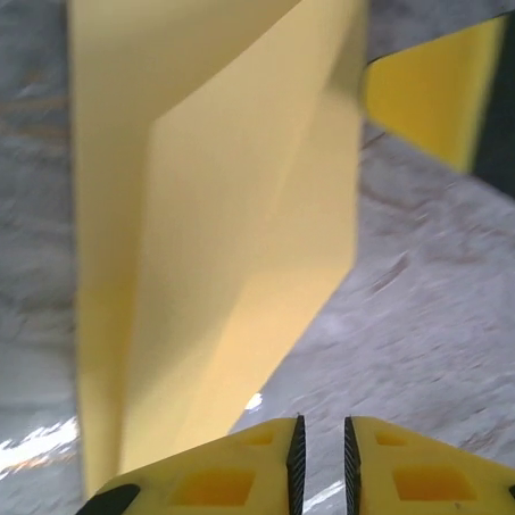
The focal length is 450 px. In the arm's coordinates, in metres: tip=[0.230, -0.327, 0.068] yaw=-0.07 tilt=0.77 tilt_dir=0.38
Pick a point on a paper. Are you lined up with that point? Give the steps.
Paper: pixel (210, 227)
Going straight down, the gripper lands at: (204, 370)
Offset right in the picture ≈ 0.003 m
Offset up in the picture ≈ 0.043 m
Picture right, in the arm's axes = (cos(yaw), sin(yaw)) = (cos(-0.07), sin(-0.07)) = (0.998, -0.070)
Picture up, in the arm's axes = (-sin(yaw), cos(yaw)) = (0.070, 0.998)
Move = offset right × picture right + offset up × picture up = 0.003 × (0.998, -0.070) + 0.043 × (0.070, 0.998) = (0.006, 0.043) m
Target = tip + move = (0.230, -0.327) + (0.006, 0.043) = (0.236, -0.284) m
Length of the move = √(0.006² + 0.043²) = 0.043 m
Lined up (within 0.02 m)? 0.043 ≥ 0.02, so no
